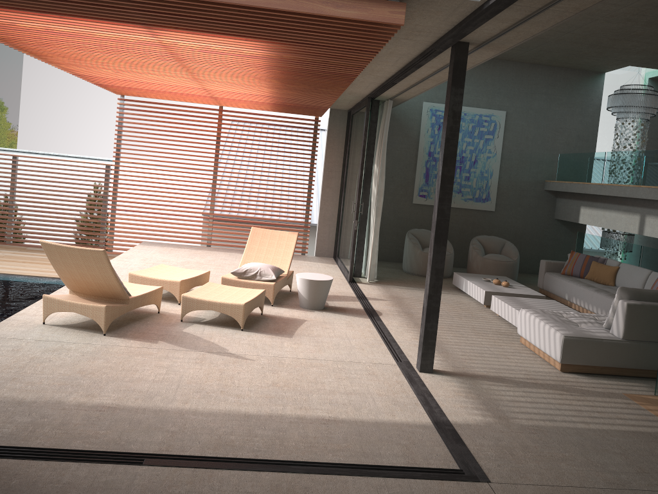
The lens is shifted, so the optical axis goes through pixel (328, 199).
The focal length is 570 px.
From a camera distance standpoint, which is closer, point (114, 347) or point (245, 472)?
point (245, 472)

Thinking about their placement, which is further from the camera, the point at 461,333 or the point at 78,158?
the point at 78,158

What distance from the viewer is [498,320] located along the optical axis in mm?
7390

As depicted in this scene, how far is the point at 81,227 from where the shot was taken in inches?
438

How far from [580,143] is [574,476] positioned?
9.51 m

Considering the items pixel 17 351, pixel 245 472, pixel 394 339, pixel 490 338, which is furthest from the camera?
pixel 490 338

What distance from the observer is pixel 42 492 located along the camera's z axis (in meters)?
2.80

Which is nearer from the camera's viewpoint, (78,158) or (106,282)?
(106,282)

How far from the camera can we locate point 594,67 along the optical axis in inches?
446

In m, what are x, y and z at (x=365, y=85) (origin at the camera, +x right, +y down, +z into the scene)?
(0.51, -1.59, 7.97)

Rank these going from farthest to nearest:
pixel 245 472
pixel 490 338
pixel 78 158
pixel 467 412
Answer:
pixel 78 158 > pixel 490 338 > pixel 467 412 > pixel 245 472

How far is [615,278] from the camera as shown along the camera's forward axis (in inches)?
345

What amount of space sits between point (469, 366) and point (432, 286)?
970mm

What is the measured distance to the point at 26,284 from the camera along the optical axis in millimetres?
8087

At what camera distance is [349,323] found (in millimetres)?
6570

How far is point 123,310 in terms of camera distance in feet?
18.1

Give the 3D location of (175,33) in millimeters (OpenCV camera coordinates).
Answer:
(-1339, -1438, 4940)

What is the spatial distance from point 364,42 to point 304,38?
0.49 metres

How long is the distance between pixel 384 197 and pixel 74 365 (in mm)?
7770

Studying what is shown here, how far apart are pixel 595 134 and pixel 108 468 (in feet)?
37.3

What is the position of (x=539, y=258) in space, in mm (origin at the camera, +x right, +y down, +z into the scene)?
(4388, 1228, 11841)

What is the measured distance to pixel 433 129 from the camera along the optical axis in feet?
37.6

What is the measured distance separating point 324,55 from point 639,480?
400 cm
